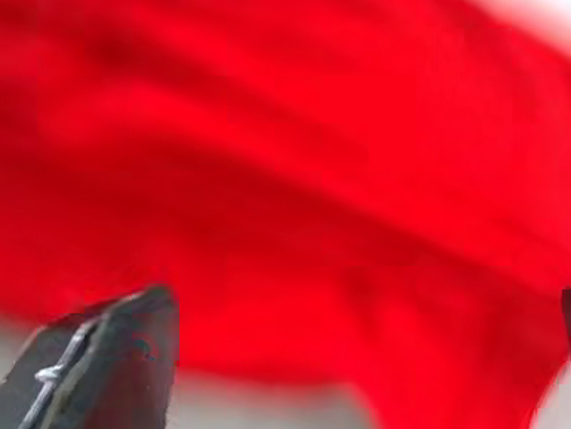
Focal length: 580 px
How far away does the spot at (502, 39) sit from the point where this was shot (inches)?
8.2 inches
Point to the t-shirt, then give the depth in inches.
(232, 137), 7.2 inches
